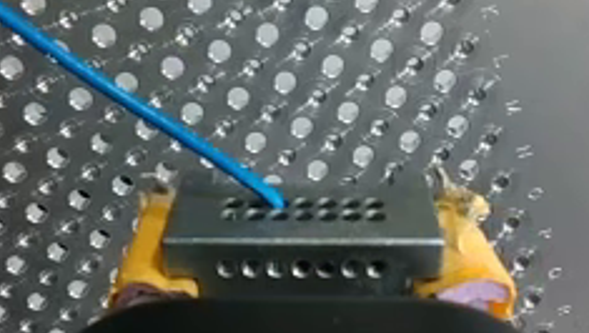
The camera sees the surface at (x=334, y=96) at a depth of 332mm.
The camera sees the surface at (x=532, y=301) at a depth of 371mm.
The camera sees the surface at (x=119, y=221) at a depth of 330mm.
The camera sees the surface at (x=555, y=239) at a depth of 356mm.
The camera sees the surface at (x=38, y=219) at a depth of 330mm.
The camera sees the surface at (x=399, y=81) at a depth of 328mm.
